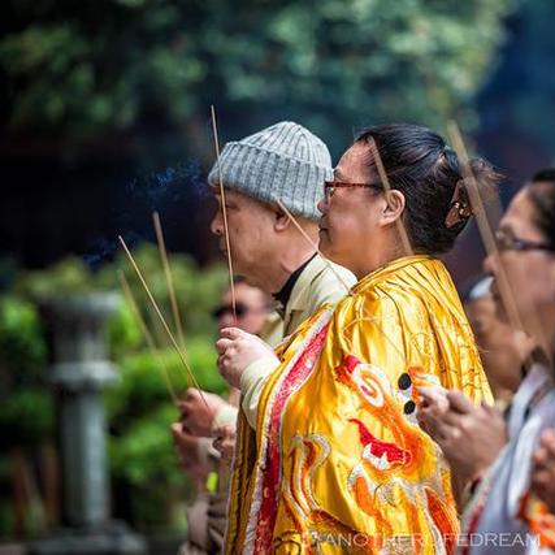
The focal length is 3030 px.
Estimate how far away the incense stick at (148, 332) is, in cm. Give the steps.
Edge pixels: (118, 271), (177, 401)
Real span ≈ 38.7 cm
Apparent span = √((177 − 118)² + (401 − 271)²) = 143 px
Distance = focal length × real span ÷ apparent span = 3030 × 38.7 ÷ 143 = 820.0 cm
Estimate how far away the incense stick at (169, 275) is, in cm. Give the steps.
Edge pixels: (155, 210), (186, 358)
Real span ≈ 37.4 cm
Apparent span = √((186 − 155)² + (358 − 210)²) = 151 px
Distance = focal length × real span ÷ apparent span = 3030 × 37.4 ÷ 151 = 750.5 cm
